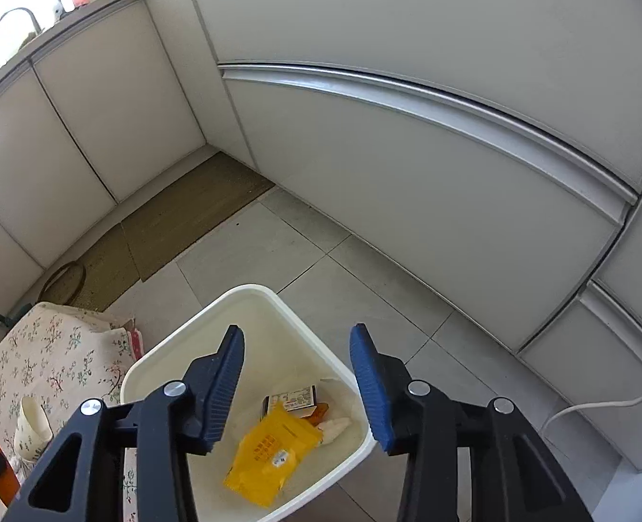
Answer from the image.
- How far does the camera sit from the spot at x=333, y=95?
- Around 34.8 cm.
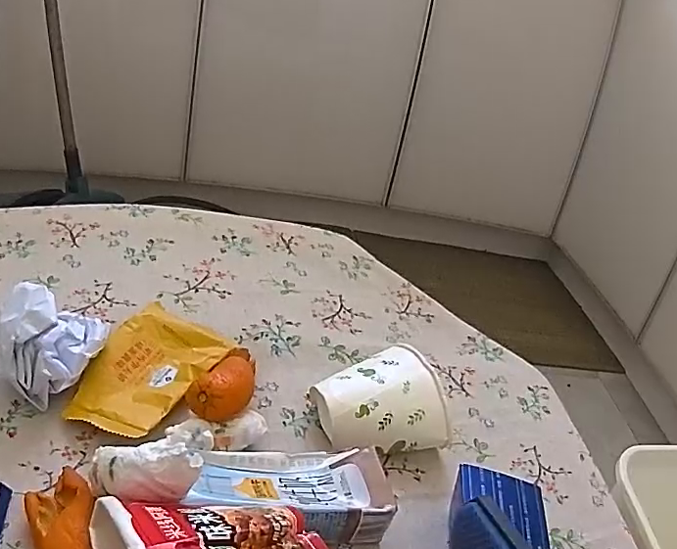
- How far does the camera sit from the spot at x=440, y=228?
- Around 128.6 cm.
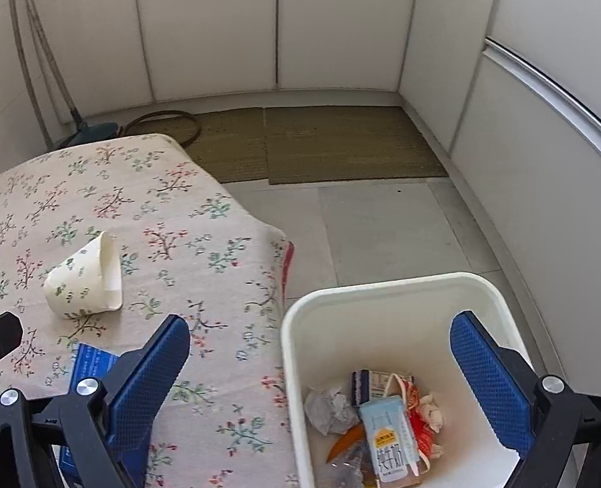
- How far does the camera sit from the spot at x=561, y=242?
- Around 39.2 cm.
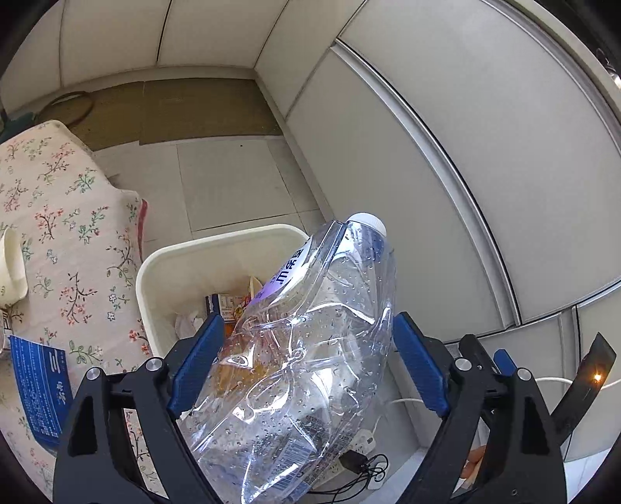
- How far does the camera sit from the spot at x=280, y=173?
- Around 69.5 cm.
